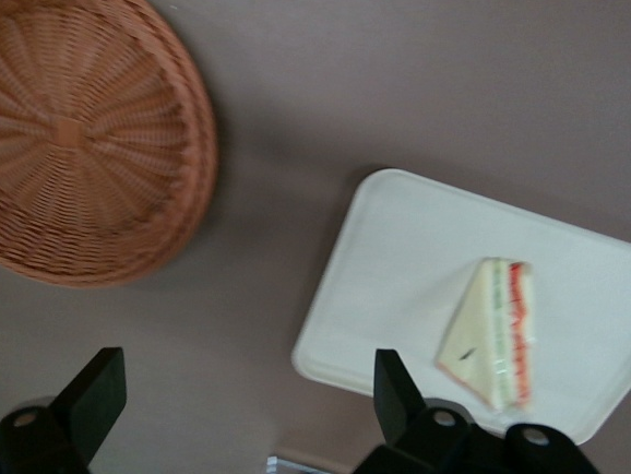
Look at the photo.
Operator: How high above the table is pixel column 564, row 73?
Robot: Approx. 0.000 m
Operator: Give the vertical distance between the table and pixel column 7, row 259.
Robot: Approx. 0.051 m
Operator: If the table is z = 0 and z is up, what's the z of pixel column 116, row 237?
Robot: Approx. 0.017 m
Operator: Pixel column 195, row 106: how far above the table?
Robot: Approx. 0.058 m
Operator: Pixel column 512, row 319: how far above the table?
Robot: Approx. 0.021 m
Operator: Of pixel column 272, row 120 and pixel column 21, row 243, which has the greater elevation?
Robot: Pixel column 21, row 243
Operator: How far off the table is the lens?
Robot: Approx. 0.409 m
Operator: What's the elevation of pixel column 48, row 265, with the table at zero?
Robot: Approx. 0.042 m
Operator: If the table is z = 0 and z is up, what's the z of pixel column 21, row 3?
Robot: Approx. 0.020 m
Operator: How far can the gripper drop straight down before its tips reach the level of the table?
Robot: Approx. 0.275 m
